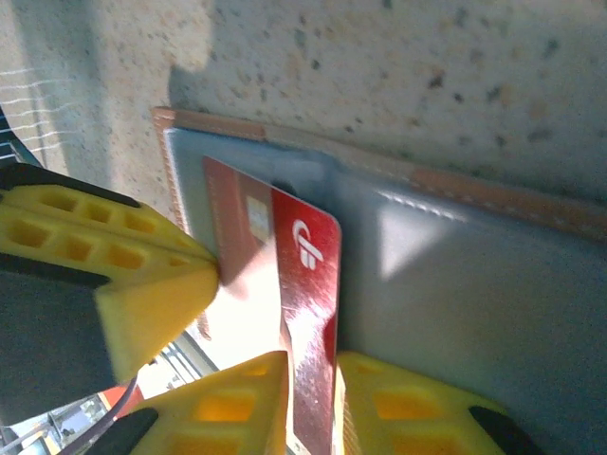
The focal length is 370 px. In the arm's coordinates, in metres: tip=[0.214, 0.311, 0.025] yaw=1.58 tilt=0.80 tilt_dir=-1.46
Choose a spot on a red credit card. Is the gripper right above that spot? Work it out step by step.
Red credit card: pixel (306, 252)
Going straight down, the gripper lands at: (317, 363)
Offset right in the picture ~ -0.004 m
Offset up in the picture ~ 0.032 m
Picture right, in the arm's axes = (cos(yaw), sin(yaw)) = (cos(1.58), sin(1.58)) = (-0.009, 1.000)
Picture up, in the arm's axes = (-sin(yaw), cos(yaw)) = (-1.000, -0.009)
Move = offset right * picture right + offset up * picture up = -0.004 * (-0.009, 1.000) + 0.032 * (-1.000, -0.009) = (-0.032, -0.004) m
New position = tip + move = (0.214, 0.311) + (-0.032, -0.004) = (0.182, 0.307) m
Length of the move = sqrt((-0.032)**2 + (-0.004)**2) = 0.032 m
Lined up (within 0.02 m)? 0.032 >= 0.02, so no
